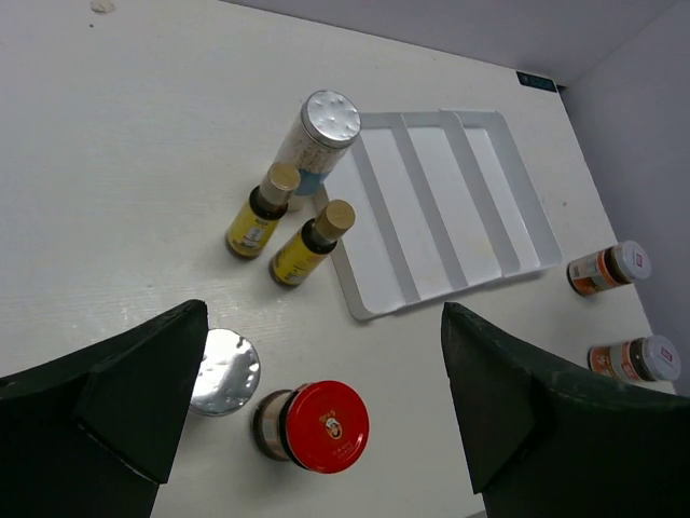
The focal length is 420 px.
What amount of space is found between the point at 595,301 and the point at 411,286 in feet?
1.231

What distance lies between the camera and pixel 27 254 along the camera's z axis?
0.387 meters

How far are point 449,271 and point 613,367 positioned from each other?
0.282m

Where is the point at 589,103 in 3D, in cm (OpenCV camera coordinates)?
(52.5, -33.3, 87.2)

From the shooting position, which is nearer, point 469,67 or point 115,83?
point 115,83

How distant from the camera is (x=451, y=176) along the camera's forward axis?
2.116 feet

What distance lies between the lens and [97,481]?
84 mm

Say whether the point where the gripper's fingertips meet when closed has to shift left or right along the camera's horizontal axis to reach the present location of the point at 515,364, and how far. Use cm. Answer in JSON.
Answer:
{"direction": "right", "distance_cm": 4.3}

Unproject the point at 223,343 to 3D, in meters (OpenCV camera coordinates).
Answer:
(-0.077, 0.055, 0.289)

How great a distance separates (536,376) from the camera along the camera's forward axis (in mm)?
80

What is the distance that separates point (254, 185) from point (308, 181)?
8.7 cm

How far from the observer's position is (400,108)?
0.654 m

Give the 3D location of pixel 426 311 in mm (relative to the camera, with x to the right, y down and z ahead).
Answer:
(116, 62, 549)

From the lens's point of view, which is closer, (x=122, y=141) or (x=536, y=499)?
(x=536, y=499)

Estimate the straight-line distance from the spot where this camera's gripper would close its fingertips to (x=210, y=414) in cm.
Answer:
16.6

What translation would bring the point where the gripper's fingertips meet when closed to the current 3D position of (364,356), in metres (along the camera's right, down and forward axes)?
(0.038, 0.092, 0.342)

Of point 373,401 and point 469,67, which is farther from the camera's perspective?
point 469,67

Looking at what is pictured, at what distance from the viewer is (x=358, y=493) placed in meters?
0.438

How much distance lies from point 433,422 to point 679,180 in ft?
2.087

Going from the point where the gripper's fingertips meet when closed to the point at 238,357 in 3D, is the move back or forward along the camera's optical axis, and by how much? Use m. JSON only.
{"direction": "forward", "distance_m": 0.140}

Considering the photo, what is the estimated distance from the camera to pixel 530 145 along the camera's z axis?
76.4cm

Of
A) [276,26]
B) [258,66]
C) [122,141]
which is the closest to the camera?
[122,141]

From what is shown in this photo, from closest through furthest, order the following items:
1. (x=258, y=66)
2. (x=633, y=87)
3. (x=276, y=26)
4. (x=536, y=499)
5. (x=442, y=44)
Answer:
(x=536, y=499)
(x=258, y=66)
(x=276, y=26)
(x=442, y=44)
(x=633, y=87)

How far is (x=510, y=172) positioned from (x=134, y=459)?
707 mm

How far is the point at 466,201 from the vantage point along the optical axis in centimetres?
64.1

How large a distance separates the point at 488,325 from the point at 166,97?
1.638ft

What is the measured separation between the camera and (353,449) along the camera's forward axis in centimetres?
31.4
